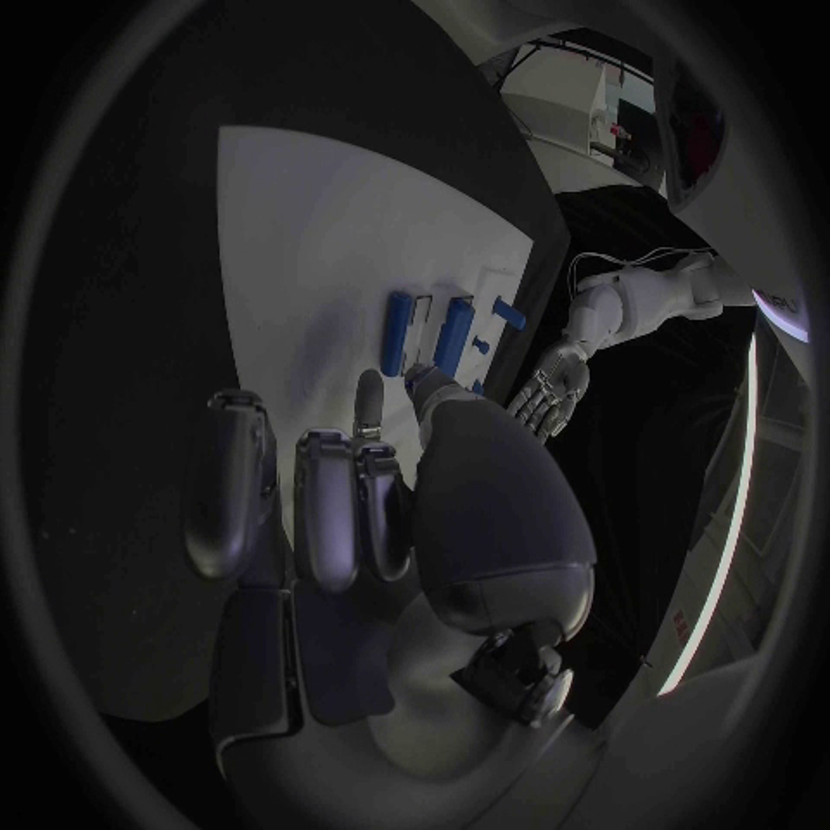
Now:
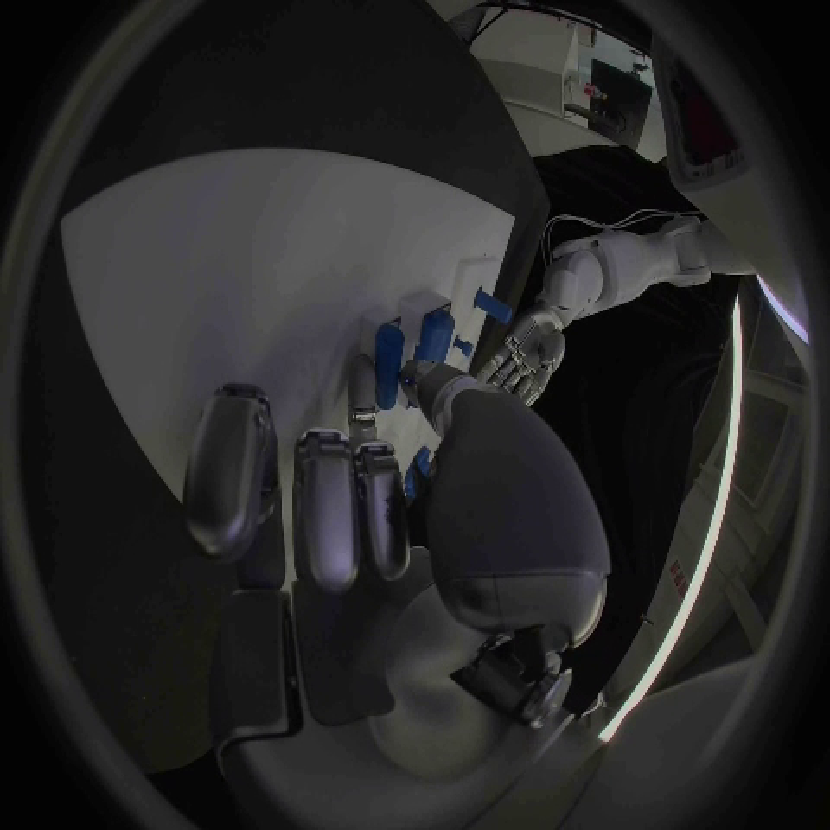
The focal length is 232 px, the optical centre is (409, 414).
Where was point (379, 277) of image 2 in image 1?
[417, 261]
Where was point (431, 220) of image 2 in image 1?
[460, 226]
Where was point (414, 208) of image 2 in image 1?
[447, 213]
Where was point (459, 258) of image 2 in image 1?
[481, 264]
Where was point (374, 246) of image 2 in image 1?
[416, 235]
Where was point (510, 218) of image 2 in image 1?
[529, 241]
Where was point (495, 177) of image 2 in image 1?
[515, 200]
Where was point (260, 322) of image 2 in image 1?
[332, 264]
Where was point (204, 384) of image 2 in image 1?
[285, 294]
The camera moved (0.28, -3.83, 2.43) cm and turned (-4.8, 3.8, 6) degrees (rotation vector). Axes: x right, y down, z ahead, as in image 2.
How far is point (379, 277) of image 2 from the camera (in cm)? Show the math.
Same point in image 1: (417, 261)
Lens distortion: too large to triangulate
Depth by eye ≈ 11.7 cm
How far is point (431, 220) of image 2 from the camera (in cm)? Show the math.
Same point in image 1: (460, 226)
Lens distortion: too large to triangulate
Depth by eye ≈ 12.8 cm
